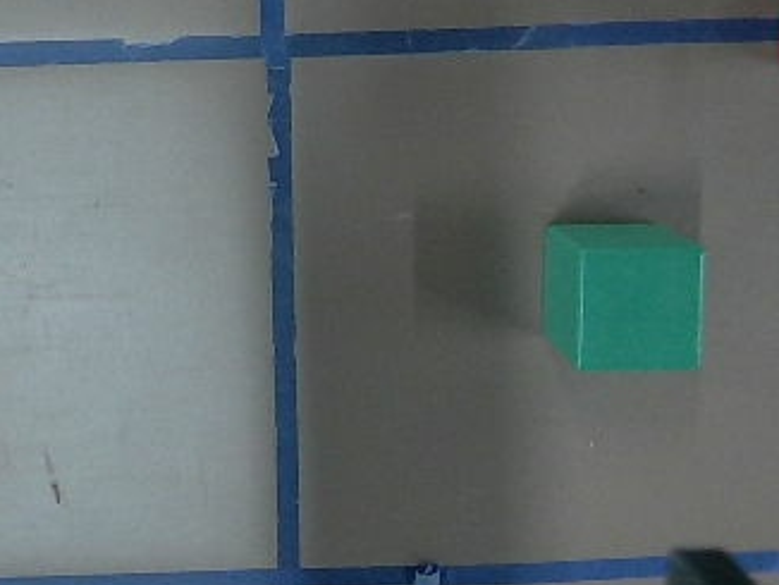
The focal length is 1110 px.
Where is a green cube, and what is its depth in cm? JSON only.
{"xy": [622, 280], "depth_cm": 42.5}
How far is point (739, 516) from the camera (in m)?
0.494
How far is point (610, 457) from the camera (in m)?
0.489
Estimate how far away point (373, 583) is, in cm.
49.9
